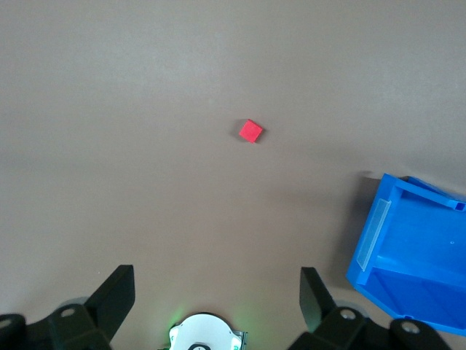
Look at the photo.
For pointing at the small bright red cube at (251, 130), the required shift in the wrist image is up.
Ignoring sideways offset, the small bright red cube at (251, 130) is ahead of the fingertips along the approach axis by seventeen inches.
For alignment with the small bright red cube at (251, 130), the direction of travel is right.
